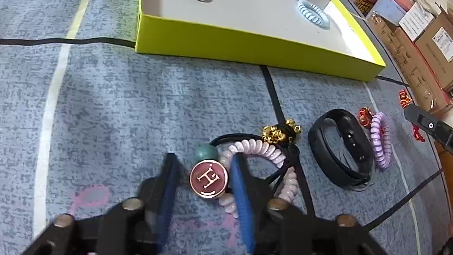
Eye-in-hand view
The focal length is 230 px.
the round maroon charm near column 208, row 176 - width:
2.0 centimetres
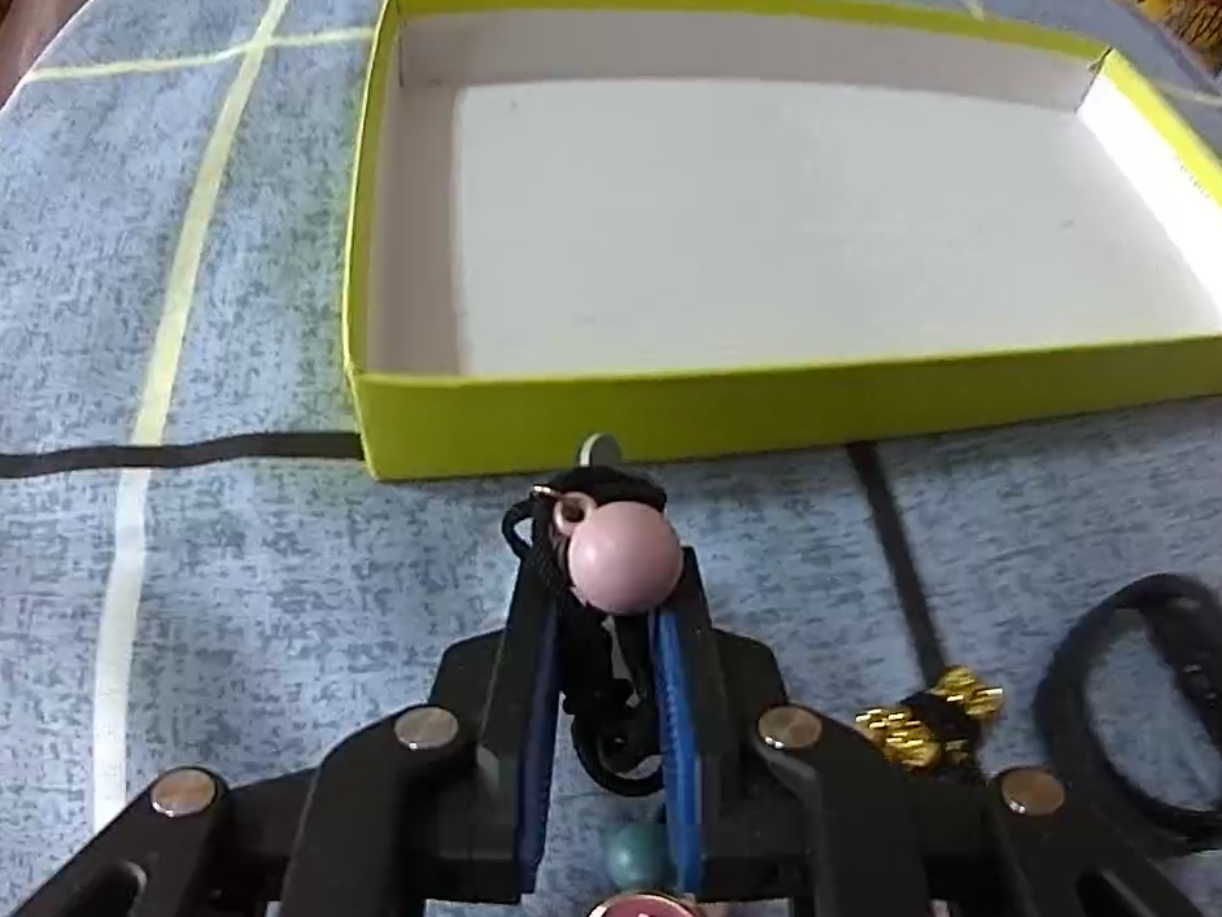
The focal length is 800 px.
the pink ball near column 625, row 549 - width:
1.5 centimetres
